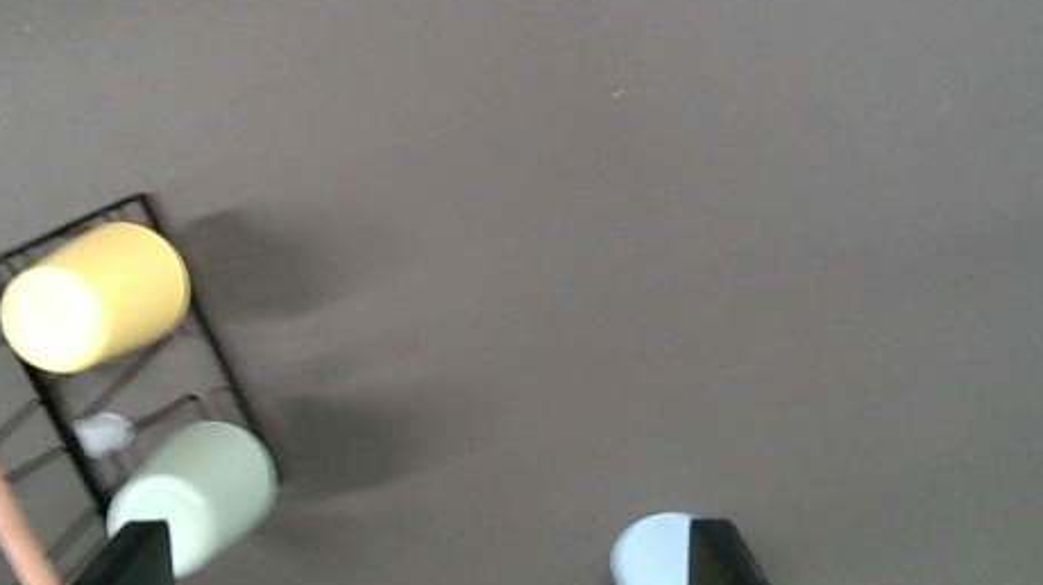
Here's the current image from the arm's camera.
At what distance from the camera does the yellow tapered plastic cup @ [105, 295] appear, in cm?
roughly 46.6 centimeters

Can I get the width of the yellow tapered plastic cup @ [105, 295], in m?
roughly 0.069 meters

